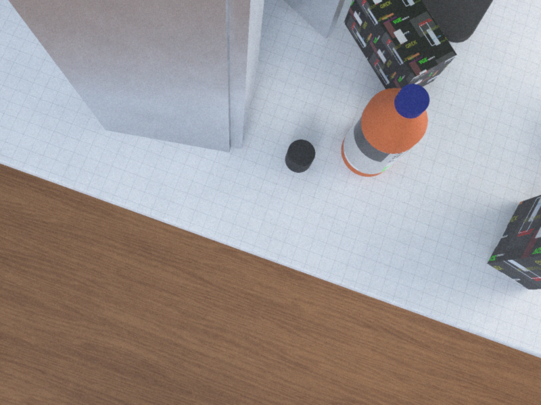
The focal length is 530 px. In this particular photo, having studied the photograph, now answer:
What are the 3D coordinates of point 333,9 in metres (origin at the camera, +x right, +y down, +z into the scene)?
(0.075, -0.228, 0.622)

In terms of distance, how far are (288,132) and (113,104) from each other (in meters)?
0.220

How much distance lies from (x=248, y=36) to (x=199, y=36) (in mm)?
35

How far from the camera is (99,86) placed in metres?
0.504

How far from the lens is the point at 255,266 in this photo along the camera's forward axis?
1.388 meters

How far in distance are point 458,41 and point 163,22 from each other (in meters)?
0.474

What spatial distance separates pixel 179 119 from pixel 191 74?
0.126m

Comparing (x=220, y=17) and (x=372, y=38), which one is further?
(x=372, y=38)

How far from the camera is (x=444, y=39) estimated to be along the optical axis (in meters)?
0.618

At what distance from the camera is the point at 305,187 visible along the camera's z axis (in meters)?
0.652

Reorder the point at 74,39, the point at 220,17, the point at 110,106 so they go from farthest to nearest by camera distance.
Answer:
the point at 110,106, the point at 74,39, the point at 220,17

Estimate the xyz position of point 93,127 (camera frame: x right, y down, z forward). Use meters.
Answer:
(-0.218, -0.093, 0.648)

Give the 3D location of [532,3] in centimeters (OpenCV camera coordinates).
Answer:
(36.0, -27.4, 72.2)

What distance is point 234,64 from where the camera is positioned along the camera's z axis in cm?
42.2

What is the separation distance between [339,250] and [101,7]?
39.6 cm

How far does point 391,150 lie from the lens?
21.53 inches

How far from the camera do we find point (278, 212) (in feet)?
2.113

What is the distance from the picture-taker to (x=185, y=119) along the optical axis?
558 mm

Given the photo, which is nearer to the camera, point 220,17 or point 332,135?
point 220,17

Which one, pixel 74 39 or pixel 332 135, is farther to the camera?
pixel 332 135

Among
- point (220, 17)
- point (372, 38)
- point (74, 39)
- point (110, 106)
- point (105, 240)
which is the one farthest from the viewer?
point (105, 240)

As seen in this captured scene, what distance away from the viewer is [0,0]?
2.197ft
